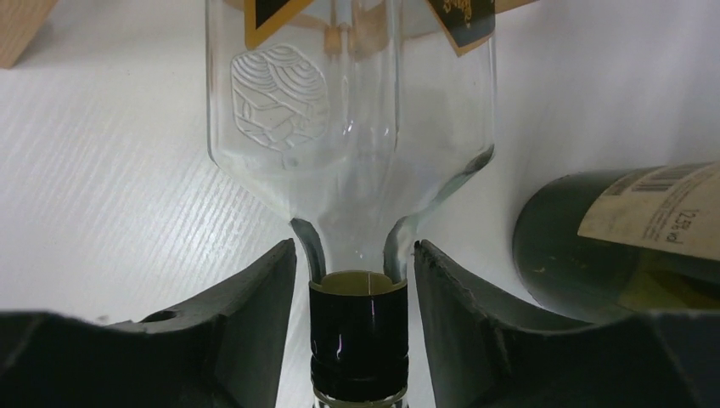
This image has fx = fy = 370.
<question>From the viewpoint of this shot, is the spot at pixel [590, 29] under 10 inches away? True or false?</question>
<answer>true</answer>
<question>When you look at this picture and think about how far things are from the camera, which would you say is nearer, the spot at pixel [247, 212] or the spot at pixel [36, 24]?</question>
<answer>the spot at pixel [36, 24]</answer>
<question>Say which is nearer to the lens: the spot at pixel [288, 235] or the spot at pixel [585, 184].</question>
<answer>the spot at pixel [585, 184]</answer>
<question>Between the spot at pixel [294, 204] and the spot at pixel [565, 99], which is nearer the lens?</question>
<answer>the spot at pixel [294, 204]</answer>
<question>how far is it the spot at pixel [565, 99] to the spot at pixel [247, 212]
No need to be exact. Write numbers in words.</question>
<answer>seven inches</answer>
